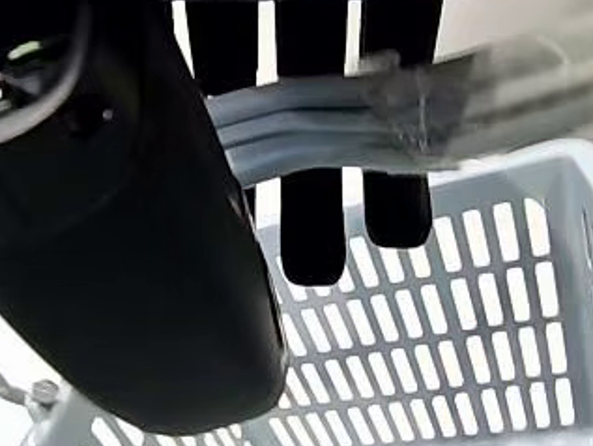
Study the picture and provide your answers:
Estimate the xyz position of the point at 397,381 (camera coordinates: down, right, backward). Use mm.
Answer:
(97, 62, -364)

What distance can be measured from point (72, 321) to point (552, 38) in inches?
3.39

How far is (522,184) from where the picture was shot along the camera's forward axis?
0.930ft

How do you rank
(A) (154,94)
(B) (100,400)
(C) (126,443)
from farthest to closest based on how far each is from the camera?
(C) (126,443) > (B) (100,400) > (A) (154,94)

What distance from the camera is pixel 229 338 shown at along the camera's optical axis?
0.255ft

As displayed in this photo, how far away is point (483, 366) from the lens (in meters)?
0.345

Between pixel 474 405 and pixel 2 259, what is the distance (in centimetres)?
34.7

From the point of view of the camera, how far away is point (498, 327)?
1.084 feet

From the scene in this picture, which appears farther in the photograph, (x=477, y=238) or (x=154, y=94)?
(x=477, y=238)

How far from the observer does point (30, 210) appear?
54 millimetres

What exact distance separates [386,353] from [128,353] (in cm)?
30.1

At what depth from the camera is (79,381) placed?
7.5 centimetres

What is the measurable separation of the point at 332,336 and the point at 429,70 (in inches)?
11.29

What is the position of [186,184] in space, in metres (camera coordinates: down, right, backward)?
(-0.004, -0.012, -0.062)

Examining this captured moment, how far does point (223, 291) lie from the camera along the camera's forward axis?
7.3 cm

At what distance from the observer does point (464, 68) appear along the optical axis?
0.092 m

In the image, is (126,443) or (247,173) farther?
(126,443)

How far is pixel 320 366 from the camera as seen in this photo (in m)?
0.372

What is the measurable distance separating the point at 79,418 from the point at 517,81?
241 mm

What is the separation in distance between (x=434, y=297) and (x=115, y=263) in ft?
0.951

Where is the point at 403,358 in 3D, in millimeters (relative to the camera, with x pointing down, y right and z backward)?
(82, 64, -355)

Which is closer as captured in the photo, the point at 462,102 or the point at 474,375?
the point at 462,102

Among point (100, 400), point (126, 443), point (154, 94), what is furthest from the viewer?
point (126, 443)
